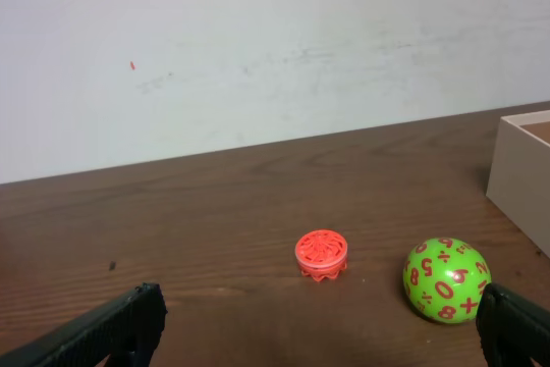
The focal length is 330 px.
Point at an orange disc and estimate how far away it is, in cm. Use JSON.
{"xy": [320, 249], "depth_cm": 32.2}
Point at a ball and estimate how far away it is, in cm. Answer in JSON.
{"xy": [447, 275], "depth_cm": 23.5}
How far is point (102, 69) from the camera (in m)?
0.511
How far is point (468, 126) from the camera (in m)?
0.577
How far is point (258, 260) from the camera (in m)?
0.353
